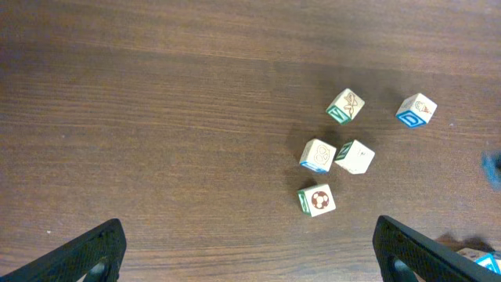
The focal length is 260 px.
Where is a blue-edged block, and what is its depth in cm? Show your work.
Pixel: (408, 117)
Endpoints: (401, 112), (419, 126)
Span in the image = sqrt((419 - 401)**2 + (126 - 112)**2) = 23 px
Physical span ~ 2.9 cm
Depth = focal length * physical span / span in the image = 260 * 2.9 / 23 = 32.8 cm
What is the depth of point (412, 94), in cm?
37.1
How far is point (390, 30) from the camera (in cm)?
38.8
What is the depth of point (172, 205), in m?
0.301
